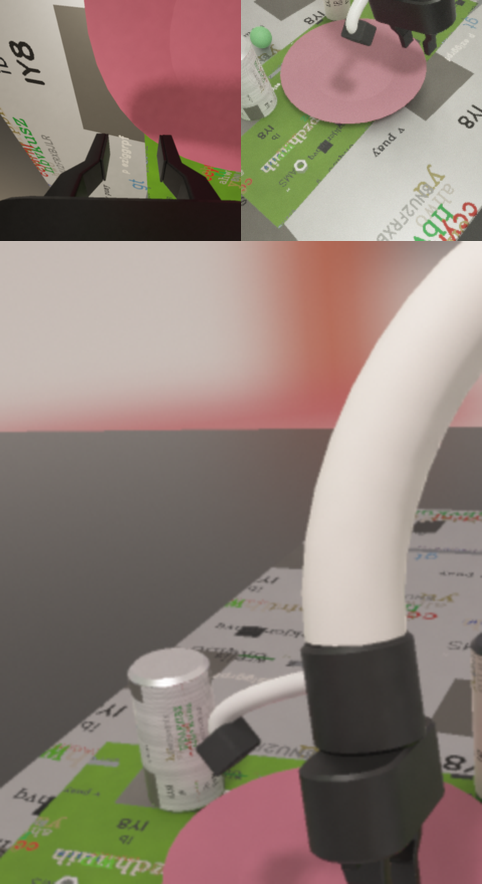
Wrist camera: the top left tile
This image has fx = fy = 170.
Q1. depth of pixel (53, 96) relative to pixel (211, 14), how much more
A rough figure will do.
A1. approx. 99 mm

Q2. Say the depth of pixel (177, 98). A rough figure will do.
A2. approx. 138 mm

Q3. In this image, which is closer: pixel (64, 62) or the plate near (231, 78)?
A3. the plate near (231, 78)

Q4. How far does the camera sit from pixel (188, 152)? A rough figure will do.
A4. approx. 164 mm

